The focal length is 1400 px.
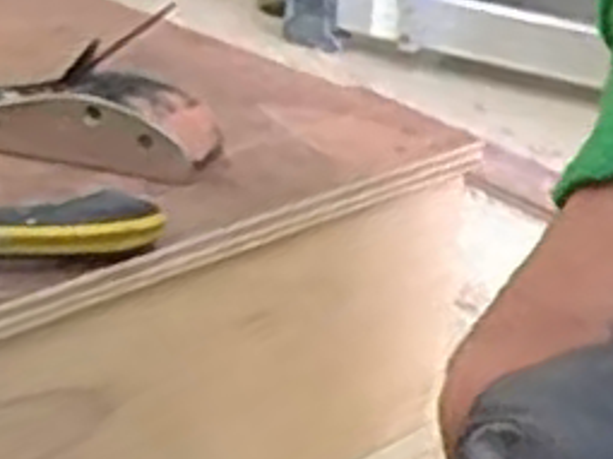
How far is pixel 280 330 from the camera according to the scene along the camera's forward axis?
78.8 cm

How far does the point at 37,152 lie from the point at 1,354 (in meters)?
0.165

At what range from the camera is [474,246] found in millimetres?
1183

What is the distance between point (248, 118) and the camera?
0.870 meters

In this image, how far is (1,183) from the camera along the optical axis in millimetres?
778

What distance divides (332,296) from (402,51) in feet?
2.907

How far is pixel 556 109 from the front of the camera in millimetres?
1527

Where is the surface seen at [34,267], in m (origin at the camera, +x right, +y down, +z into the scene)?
(-0.125, 0.018, 0.662)

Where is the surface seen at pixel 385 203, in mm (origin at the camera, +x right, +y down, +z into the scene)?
(46, -15, 816)

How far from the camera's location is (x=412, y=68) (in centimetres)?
163.8

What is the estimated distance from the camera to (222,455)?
792 mm

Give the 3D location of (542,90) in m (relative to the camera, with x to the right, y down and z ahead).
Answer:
(0.267, -0.158, 1.579)

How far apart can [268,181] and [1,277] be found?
18.2cm

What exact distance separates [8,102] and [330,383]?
0.246 m

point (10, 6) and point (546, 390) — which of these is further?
point (10, 6)

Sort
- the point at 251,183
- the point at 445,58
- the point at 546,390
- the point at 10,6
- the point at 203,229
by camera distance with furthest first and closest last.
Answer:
the point at 445,58 → the point at 10,6 → the point at 251,183 → the point at 203,229 → the point at 546,390

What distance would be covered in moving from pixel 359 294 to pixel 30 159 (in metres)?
0.202

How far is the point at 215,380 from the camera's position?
767mm

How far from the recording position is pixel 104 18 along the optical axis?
1049 mm

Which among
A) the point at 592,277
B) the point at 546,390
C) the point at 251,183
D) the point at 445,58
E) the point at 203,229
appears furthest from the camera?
the point at 445,58

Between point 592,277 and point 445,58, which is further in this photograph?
point 445,58

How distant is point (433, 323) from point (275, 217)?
0.614 feet
